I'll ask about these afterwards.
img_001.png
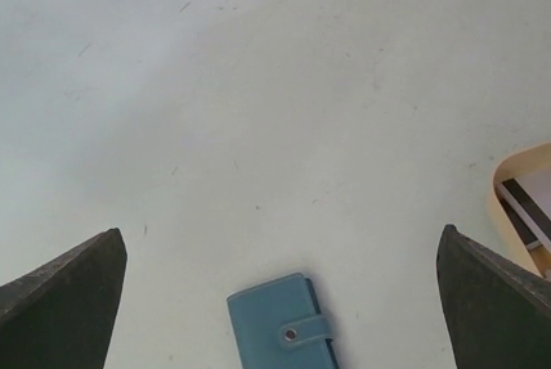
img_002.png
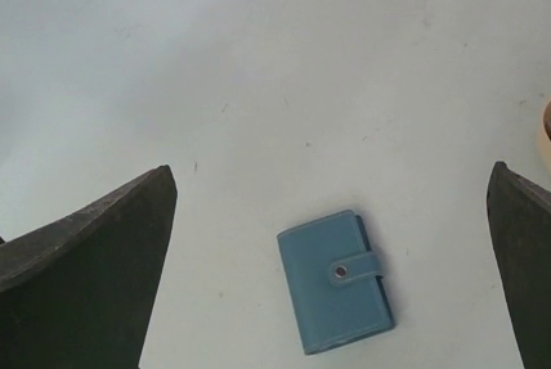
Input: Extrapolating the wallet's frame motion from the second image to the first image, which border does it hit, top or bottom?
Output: bottom
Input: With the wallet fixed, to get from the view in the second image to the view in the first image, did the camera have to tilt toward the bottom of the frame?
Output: no
